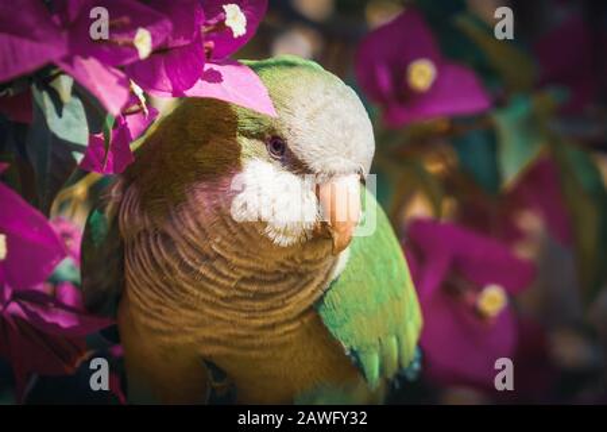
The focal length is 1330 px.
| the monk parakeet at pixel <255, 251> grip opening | 91 mm. |
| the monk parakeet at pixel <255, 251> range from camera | 348 mm. |
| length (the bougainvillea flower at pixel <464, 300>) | 54 mm. |
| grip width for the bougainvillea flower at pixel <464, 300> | 37 mm. |
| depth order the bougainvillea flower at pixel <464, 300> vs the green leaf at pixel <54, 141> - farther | The bougainvillea flower. |
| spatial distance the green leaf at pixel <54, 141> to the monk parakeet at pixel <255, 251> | 59 mm. |
